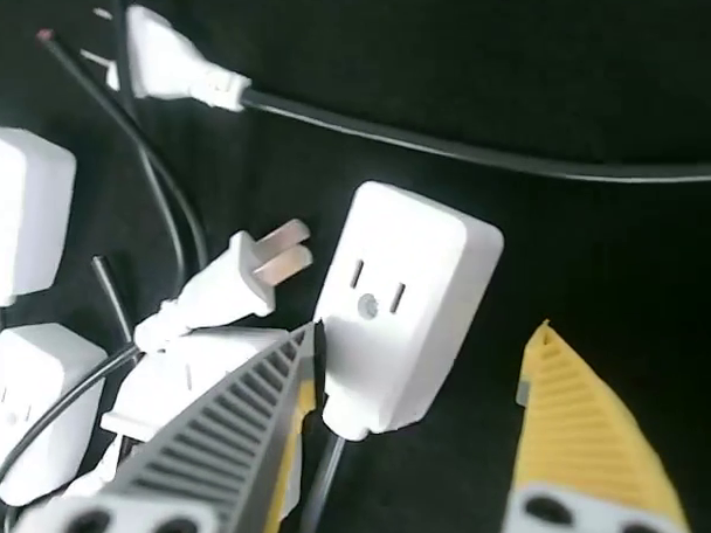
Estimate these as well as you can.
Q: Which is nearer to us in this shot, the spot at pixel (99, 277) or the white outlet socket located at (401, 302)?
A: The closer one is the white outlet socket located at (401, 302).
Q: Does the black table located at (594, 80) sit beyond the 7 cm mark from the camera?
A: Yes.
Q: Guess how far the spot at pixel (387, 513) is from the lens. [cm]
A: Around 13.7 cm.
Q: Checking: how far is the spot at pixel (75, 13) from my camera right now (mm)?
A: The depth is 169 mm.
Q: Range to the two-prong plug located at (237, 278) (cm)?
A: Approximately 13.1 cm.
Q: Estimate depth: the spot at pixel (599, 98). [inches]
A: That's 4.6 in.
